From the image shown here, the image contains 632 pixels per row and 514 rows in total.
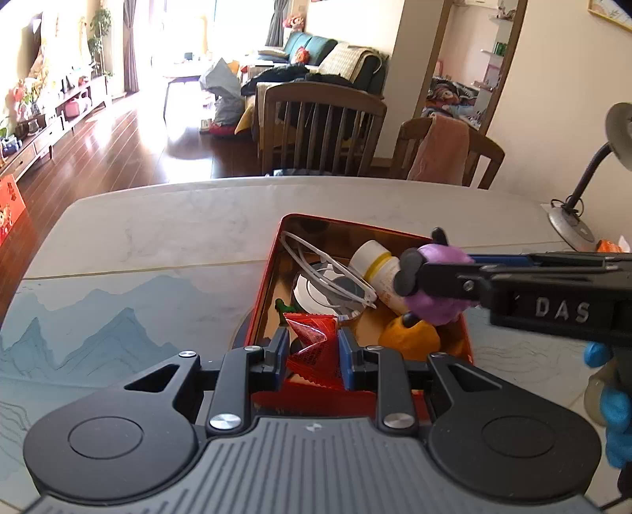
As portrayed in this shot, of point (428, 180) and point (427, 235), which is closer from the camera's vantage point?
point (427, 235)

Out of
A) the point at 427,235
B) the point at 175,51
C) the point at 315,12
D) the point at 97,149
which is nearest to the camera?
the point at 427,235

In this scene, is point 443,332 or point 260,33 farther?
point 260,33

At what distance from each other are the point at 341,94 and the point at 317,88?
0.299 feet

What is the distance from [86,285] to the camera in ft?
0.887

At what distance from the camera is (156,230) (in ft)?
1.136

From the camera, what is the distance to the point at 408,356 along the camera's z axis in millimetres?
226

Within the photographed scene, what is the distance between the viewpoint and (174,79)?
7.427 ft

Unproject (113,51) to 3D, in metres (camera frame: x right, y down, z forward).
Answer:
(-2.692, -2.850, 2.506)

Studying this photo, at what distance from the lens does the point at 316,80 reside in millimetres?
1531

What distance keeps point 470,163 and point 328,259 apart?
96.6cm

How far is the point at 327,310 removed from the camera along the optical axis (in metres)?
0.265

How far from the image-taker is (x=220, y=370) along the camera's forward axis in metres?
0.090

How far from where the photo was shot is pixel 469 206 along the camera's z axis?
1.670 ft

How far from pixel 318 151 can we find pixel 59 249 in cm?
103.1

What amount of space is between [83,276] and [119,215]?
0.117 meters

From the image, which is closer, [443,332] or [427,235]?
[443,332]

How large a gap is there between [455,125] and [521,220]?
468 millimetres

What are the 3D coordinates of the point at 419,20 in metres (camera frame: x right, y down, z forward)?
(0.678, -1.548, 1.319)

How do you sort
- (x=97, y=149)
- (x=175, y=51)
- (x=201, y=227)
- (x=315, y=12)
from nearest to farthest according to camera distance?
1. (x=201, y=227)
2. (x=97, y=149)
3. (x=315, y=12)
4. (x=175, y=51)

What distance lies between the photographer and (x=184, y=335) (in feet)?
0.844

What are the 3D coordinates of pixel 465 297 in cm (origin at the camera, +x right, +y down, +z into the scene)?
(7.5, 1.7, 13.1)

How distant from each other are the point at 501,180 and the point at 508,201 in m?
0.511
